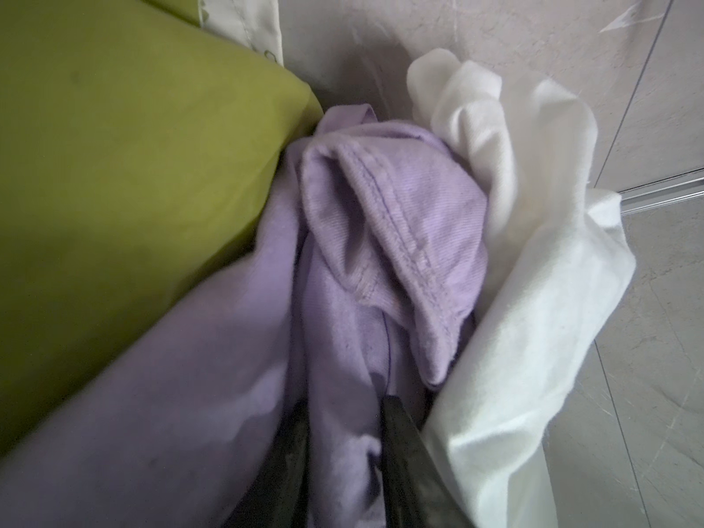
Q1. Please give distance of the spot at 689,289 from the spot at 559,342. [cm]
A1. Looks like 57.6 cm.

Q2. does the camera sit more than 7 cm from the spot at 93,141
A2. no

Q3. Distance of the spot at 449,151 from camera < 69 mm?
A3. no

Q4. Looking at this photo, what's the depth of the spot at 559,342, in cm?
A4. The depth is 10.2 cm.

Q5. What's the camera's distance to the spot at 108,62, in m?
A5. Somewhere near 0.045 m.

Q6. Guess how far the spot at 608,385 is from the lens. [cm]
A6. 50.9 cm or so.

